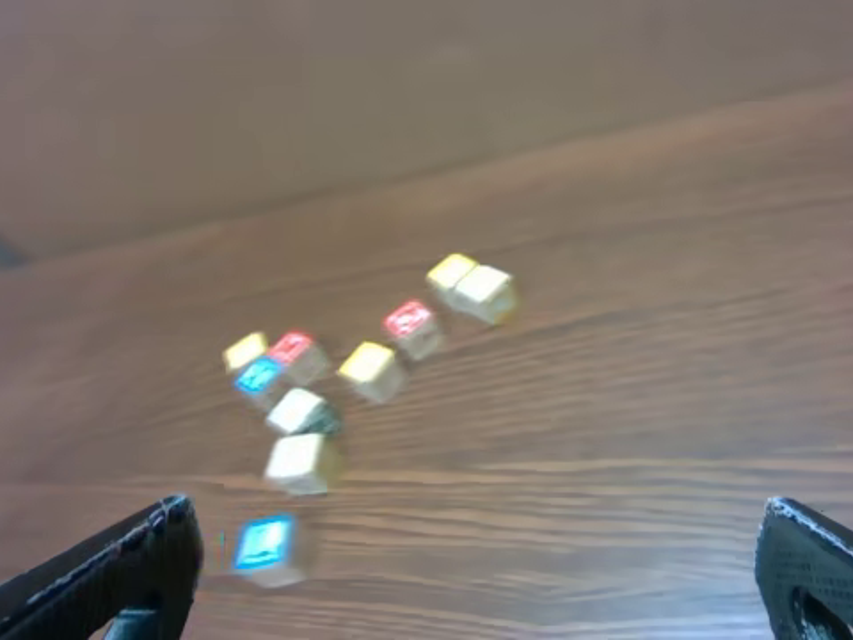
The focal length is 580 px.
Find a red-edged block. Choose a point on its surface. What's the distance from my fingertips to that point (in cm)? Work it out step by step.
Where the fingertips would meet: pixel (473, 529), depth ≈ 9.5 cm
Red-edged block: pixel (411, 322), depth ≈ 44.4 cm
Ahead = object depth - fingertip depth = 44.4 - 9.5 = 34.9 cm
Right of the fingertips ≈ -4.8 cm
Down from the fingertips ≈ -3.1 cm
Total distance = √(ahead² + right² + down²) = √(34.9² + (-4.8)² + (-3.1)²) = 35.4 cm
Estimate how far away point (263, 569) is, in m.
0.337
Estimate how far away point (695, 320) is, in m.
0.394
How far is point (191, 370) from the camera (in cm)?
54.9
